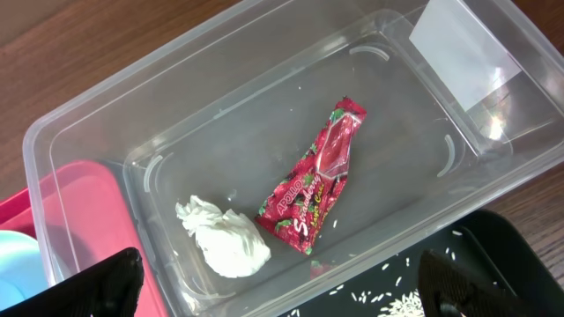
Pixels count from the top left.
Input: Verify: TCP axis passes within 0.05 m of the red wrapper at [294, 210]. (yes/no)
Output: No
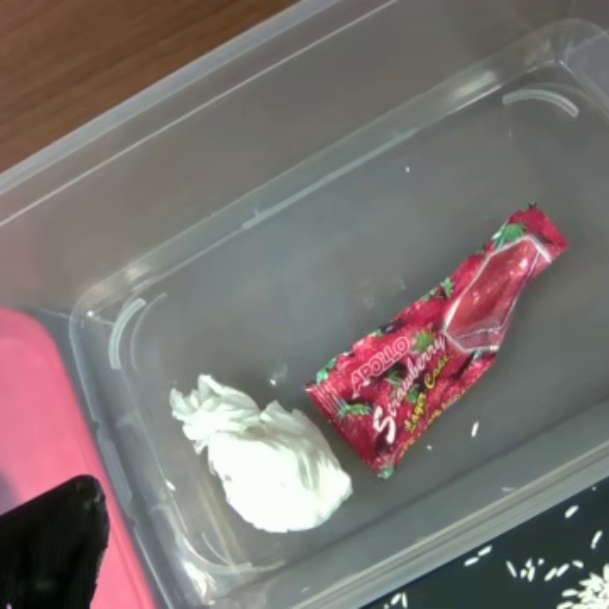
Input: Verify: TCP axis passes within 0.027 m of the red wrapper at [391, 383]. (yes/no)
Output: No
